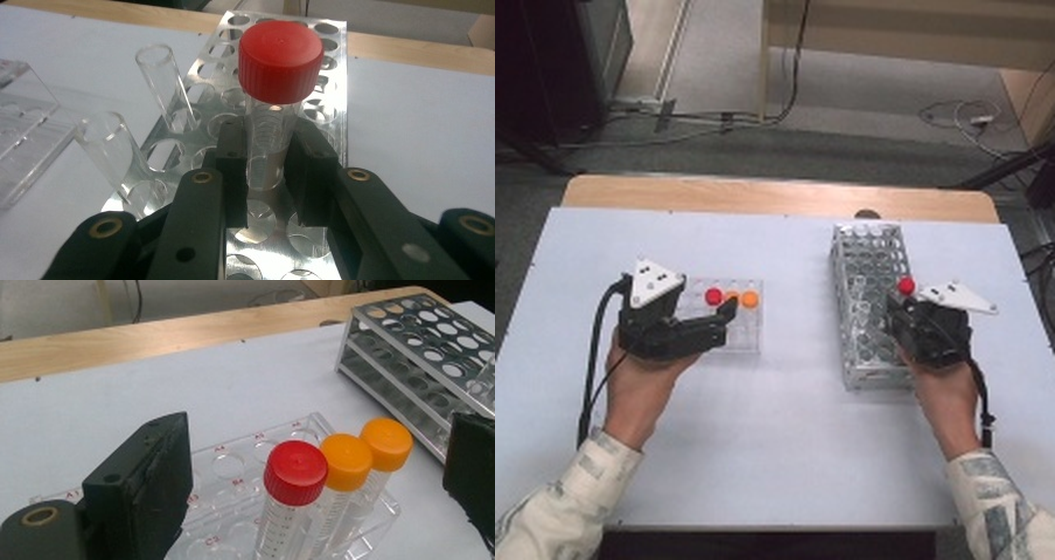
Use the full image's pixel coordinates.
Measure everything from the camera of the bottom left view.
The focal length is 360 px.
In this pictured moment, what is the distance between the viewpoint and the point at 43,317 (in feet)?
5.67

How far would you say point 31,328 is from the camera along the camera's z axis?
1647 mm

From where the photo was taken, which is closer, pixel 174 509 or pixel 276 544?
pixel 174 509

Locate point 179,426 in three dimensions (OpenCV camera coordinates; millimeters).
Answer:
(-16, 2, 89)

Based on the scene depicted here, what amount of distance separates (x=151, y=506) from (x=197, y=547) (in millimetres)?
91

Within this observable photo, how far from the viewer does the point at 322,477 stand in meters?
0.12

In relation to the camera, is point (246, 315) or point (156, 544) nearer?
point (156, 544)

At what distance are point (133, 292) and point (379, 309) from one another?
5.919 feet

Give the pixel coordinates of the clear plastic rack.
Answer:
(222,470)

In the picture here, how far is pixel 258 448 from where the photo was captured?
0.20 m

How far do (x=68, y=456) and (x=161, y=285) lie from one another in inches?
76.12

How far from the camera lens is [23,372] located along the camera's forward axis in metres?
0.37

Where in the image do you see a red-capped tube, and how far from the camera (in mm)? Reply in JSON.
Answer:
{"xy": [295, 470], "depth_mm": 115}

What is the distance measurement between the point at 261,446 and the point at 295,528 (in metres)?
0.07

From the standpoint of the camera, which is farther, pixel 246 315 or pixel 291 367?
pixel 246 315

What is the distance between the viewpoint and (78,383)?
0.33 meters

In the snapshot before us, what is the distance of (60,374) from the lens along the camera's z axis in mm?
339

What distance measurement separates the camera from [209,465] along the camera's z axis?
0.19 m

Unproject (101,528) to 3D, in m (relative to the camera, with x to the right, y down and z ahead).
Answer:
(-0.026, 0.019, 0.066)
